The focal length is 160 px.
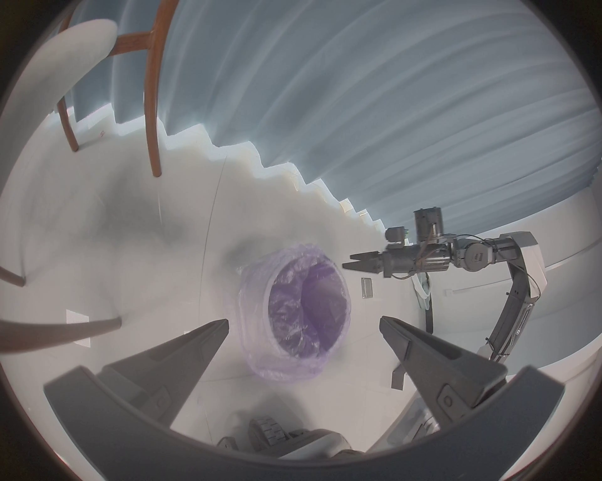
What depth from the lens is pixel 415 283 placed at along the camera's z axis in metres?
1.430

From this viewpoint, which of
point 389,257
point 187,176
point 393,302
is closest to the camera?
point 389,257

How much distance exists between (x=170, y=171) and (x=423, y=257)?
2.227ft

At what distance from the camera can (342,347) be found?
25.59 inches

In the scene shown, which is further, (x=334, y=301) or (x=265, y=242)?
(x=265, y=242)

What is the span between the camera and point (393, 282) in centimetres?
114.3

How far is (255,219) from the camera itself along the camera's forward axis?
55.3 centimetres

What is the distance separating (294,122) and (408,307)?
161.8 cm

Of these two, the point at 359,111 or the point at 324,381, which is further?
the point at 324,381

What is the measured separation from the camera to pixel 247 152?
0.599 m

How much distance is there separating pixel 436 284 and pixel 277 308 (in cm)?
222.8

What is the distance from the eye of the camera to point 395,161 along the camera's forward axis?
582 millimetres

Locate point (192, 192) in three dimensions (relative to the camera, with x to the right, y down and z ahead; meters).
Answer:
(-0.333, -0.150, 0.433)

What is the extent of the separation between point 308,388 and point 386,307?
746 millimetres

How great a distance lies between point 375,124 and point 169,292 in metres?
0.790

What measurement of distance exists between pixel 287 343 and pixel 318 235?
0.534 meters

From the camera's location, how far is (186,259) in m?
0.383

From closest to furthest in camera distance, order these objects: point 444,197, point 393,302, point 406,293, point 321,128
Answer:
point 321,128, point 444,197, point 393,302, point 406,293

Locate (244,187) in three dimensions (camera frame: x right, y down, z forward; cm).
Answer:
(-20.5, -19.6, 55.6)

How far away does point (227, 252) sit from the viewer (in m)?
0.464

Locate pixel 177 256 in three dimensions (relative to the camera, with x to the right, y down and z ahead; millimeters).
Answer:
(-327, 41, 370)

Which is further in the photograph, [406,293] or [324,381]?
[406,293]

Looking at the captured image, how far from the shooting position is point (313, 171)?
0.676 m
